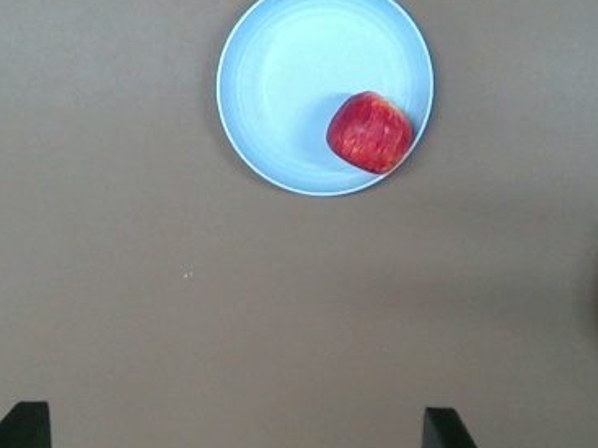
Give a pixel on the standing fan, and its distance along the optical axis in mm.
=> This image doesn't seem to have a standing fan in it.
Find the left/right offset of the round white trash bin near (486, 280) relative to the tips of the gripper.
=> I can't answer that: there isn't a round white trash bin in the photo.
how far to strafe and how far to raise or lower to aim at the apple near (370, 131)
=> Jog 92mm right and 93mm up.
